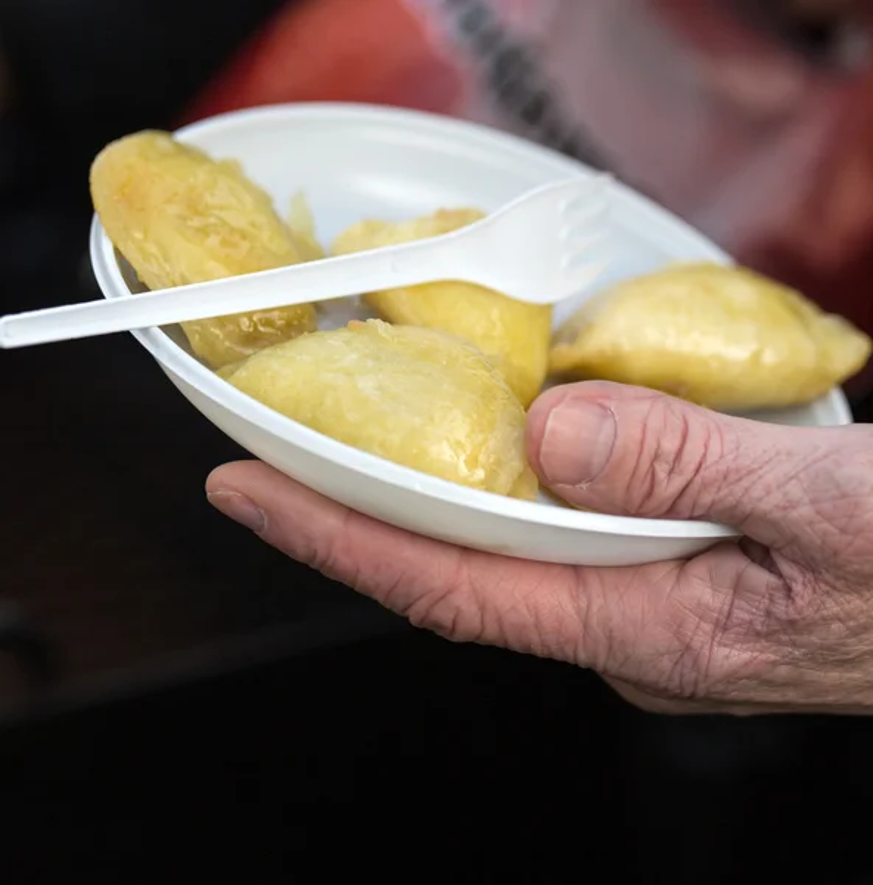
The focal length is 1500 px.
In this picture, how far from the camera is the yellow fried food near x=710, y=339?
around 0.340 m
